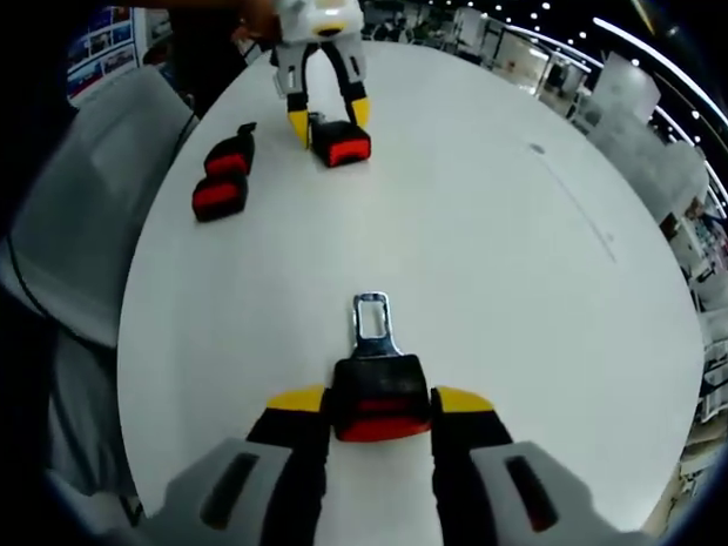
> Let me check the distance from the surface at 457,413 to the surface at 242,277.
16.2 cm
> From this vantage point, how far off is the surface at 470,408?
7.9 cm
> how far the surface at 451,118 from the surface at 393,233
30.3 cm
> From the camera's point of view, is the surface at 451,118 more than 20 cm away?
yes
> How far away from the viewer does the surface at 393,233 sit?
19.7 cm
> Could you estimate how far the surface at 393,146 is from the camera?
26.9 cm
